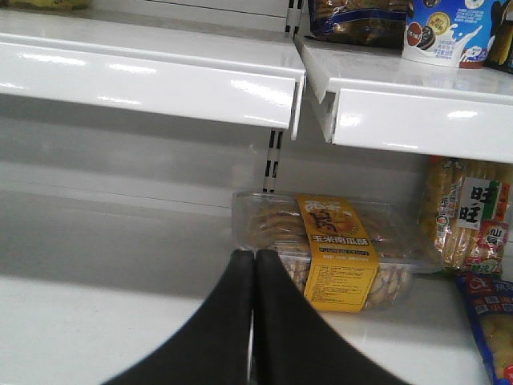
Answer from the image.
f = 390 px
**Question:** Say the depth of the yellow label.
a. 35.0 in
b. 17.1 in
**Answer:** b

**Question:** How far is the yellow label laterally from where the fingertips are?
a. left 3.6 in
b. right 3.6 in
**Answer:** b

